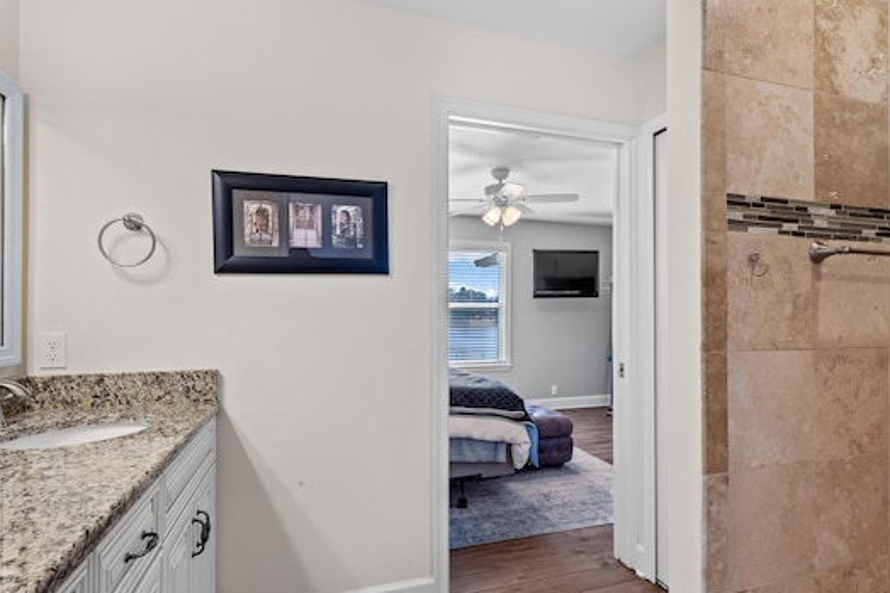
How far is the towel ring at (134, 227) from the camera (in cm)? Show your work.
Opposite edges: (96, 240), (159, 240)
True size ~ 22.6 cm
Apparent size = 159 - 96 = 63 px
Focal length ~ 470 px
Depth = focal length * true size / apparent size = 470 * 22.6 / 63 = 168.6 cm
